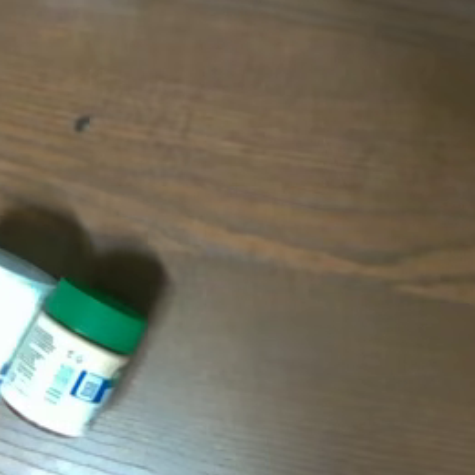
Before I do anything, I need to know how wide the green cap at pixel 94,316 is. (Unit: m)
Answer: 0.028
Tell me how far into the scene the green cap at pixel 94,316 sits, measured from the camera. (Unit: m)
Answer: 0.371
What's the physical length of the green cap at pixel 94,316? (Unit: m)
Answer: 0.064
